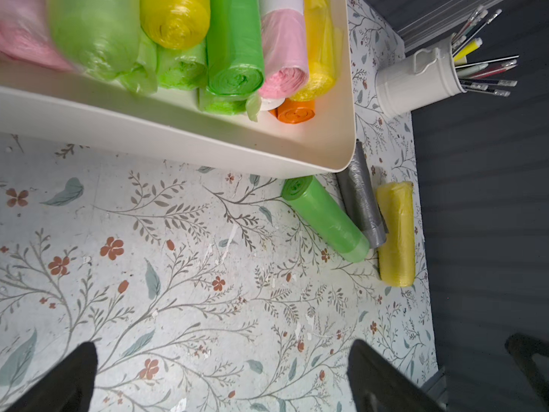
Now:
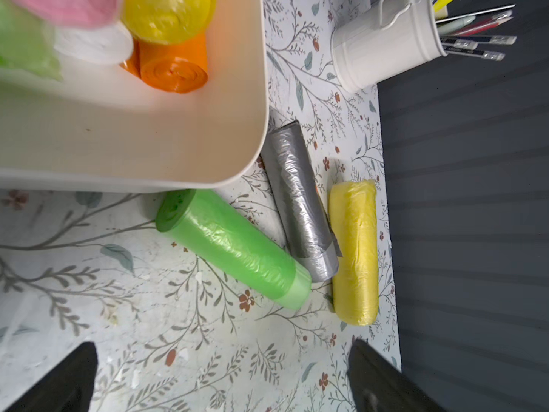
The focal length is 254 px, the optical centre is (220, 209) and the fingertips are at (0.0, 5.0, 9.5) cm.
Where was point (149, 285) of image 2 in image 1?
[278, 233]
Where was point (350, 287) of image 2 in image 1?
[393, 258]
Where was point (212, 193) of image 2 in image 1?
[317, 180]
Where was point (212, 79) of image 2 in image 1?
[316, 115]
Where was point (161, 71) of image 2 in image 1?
[289, 113]
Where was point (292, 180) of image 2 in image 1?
[356, 177]
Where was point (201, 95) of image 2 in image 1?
[307, 125]
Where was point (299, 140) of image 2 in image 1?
[360, 151]
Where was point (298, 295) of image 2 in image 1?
[360, 253]
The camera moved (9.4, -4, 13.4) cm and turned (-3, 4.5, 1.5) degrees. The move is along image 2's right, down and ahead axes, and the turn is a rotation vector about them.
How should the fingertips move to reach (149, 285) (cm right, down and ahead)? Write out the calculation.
In image 1: (278, 233)
Lens distortion: small
Without the rotation = (278, 233) rotated by (3, -4.5, -1.5) degrees = (258, 218)
Parallax in x = 258 - 149 = 109 px
Pixels from centre = 258 - 220 = 38 px
Depth = (focal length · move right - pixels from centre · move ahead) / parallax = (254 · 9.4 - 38 · 13.4) / 109 = (2387.6 - 509.2) / 109 = 1878.4 / 109 = 17.2 cm
Right of the camera ≈ -4.8 cm
Down from the camera ≈ 4.8 cm
Offset = (right, down, depth) - fingertips = (-4.8, 4.8, 17.2) - (0.0, 5.0, 9.5) = (-4.8, -0.2, 7.7) cm
Is that point where the fingertips would close? no
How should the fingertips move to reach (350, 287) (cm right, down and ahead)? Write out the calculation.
In image 1: (393, 258)
Lens distortion: small
Without the rotation = (393, 258) rotated by (3, -4.5, -1.5) degrees = (365, 238)
Parallax in y = 238 - 287 = -49 px
Pixels from centre = 238 - 209 = 29 px
Depth = (focal length · move down - pixels from centre · move ahead) / parallax = (254 · (-4) - 29 · 13.4) / (-49) = (-1016 - 388.6) / (-49) = -1404.6 / (-49) = 28.7 cm
Right of the camera ≈ 14.7 cm
Down from the camera ≈ 8.3 cm
Offset = (right, down, depth) - fingertips = (14.7, 8.3, 28.7) - (0.0, 5.0, 9.5) = (14.7, 3.3, 19.2) cm
Is that point where the fingertips would close? no
